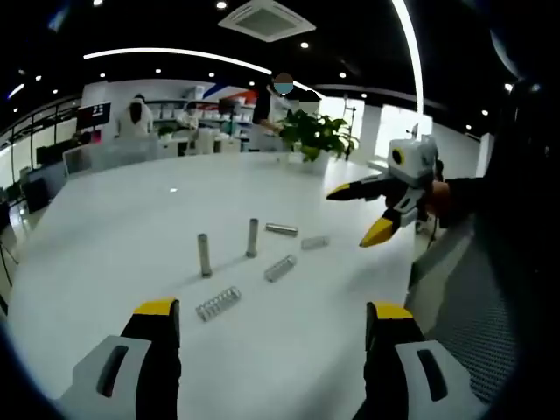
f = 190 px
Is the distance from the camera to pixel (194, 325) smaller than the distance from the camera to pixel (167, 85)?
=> yep
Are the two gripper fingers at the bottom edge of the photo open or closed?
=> The two gripper fingers are open.
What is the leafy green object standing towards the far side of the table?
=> A potted plant.
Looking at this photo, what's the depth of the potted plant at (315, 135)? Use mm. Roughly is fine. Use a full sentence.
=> From the viewpoint of this photo, the potted plant at (315, 135) is 776mm away.
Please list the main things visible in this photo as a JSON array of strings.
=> ["table", "metal springs", "metal cylindrical pins", "potted plant", "gripper fingers", "second gripper", "people", "ceiling lights"]
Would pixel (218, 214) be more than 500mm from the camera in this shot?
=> nope
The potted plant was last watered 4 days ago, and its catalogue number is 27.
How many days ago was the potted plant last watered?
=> 4 days ago.
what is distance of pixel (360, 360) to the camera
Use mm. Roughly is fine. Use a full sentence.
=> The distance from the camera to pixel (360, 360) is 126mm.
